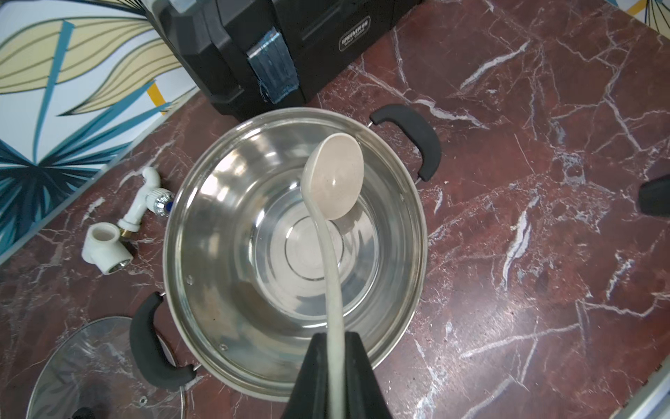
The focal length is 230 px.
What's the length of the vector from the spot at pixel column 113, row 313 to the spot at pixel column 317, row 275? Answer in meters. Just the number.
0.320
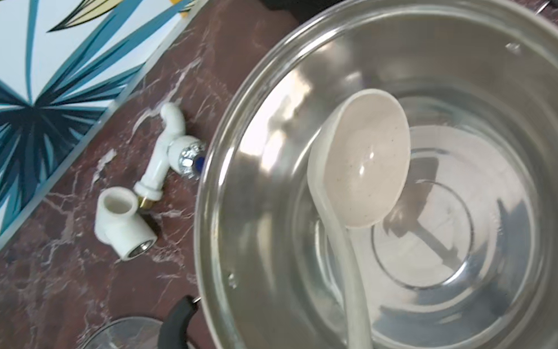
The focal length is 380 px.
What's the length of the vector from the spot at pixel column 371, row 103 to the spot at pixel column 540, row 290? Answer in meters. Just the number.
0.172
